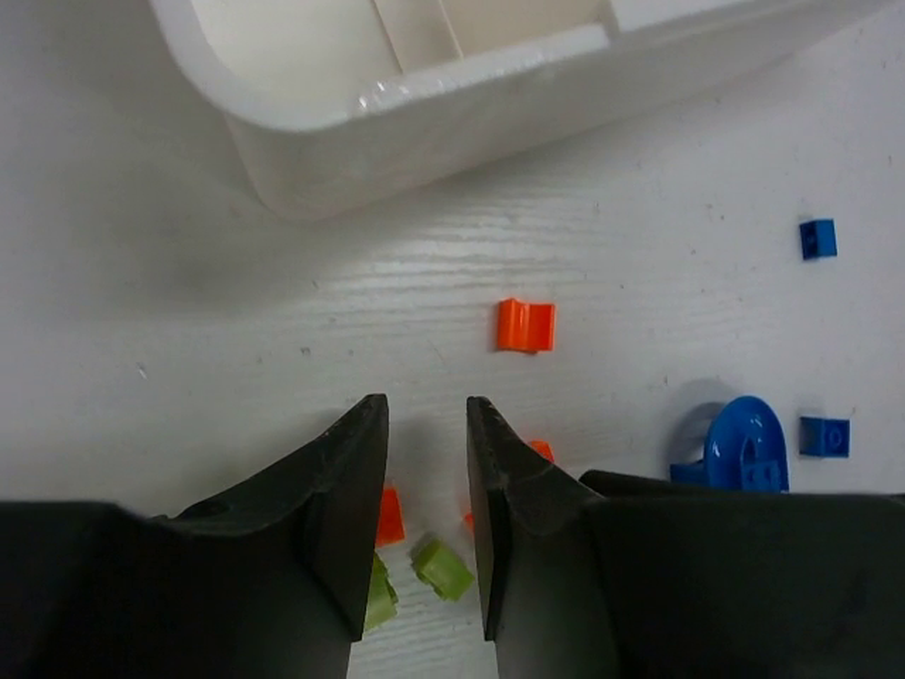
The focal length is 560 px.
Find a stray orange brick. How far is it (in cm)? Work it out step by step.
Location: (526, 326)
Edge pixels: (498, 323), (553, 327)
Apparent span = √((553 − 498)² + (327 − 323)²) = 55 px
Actual span ≈ 1.8 cm
Distance from the camera = focal length × actual span / apparent span = 560 × 1.8 / 55 = 18.3 cm
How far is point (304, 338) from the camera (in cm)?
16.4
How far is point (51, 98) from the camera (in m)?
0.145
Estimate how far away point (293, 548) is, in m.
0.066
